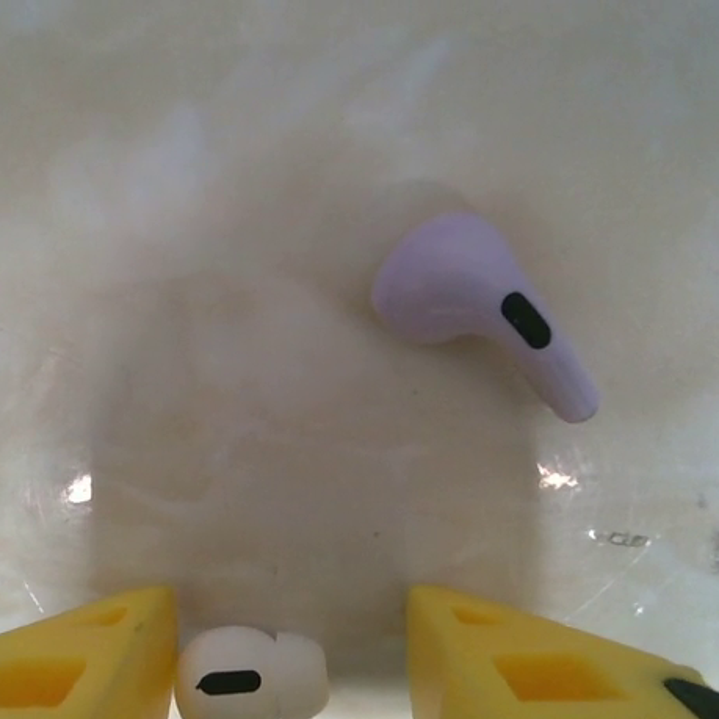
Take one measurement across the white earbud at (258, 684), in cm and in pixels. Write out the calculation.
Physical span ≈ 2.2 cm
Edge pixels: (176, 684), (326, 684)
Apparent span = 326 − 176 = 150 px
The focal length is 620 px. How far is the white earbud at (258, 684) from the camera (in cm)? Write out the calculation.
Depth = focal length × physical span ÷ apparent span = 620 × 2.2 ÷ 150 = 9.1 cm
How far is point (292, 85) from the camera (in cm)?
7.3
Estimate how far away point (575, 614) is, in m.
0.091
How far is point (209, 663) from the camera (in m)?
0.085
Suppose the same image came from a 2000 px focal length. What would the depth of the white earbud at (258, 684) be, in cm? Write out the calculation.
Depth = focal length × physical span ÷ apparent span = 2000 × 2.2 ÷ 150 = 29.3 cm
